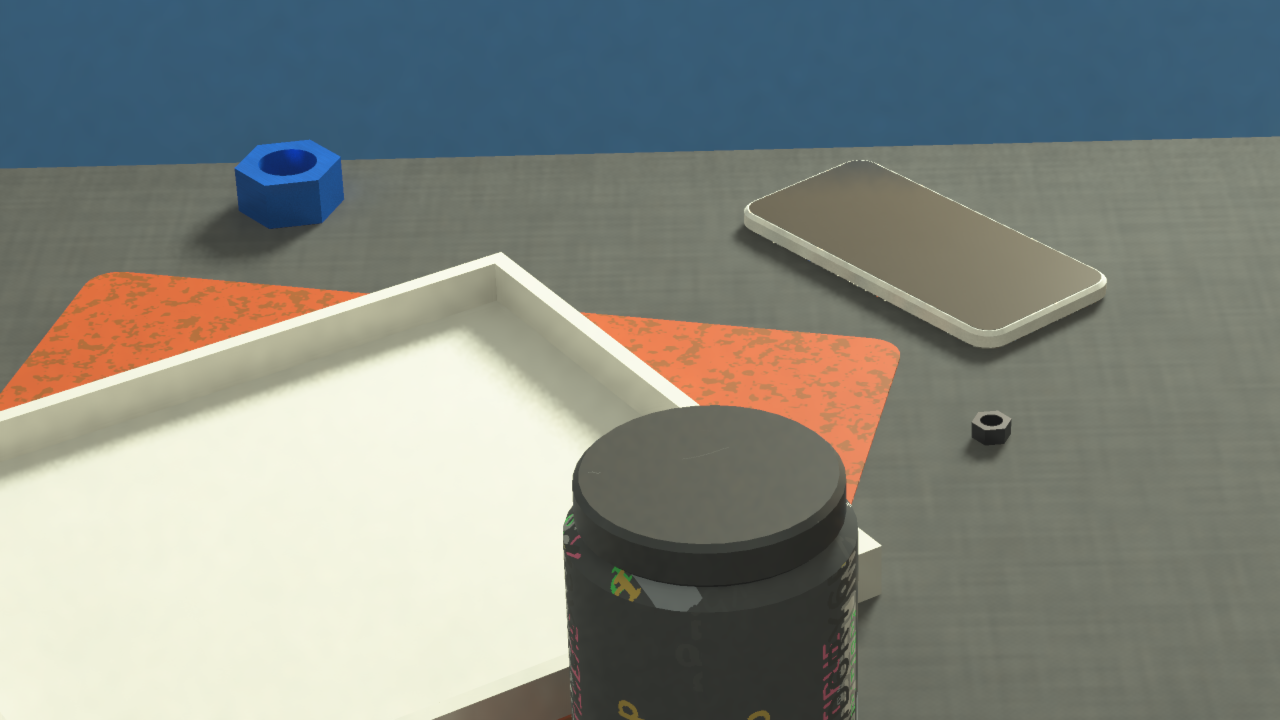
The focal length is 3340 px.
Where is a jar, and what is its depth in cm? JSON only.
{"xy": [711, 571], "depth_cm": 96.0}
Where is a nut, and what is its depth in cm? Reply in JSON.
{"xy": [289, 184], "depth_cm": 137.7}
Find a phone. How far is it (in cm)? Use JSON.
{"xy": [926, 253], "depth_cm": 133.2}
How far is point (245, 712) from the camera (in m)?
1.087
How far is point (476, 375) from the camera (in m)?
1.270
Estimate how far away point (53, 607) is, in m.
1.143
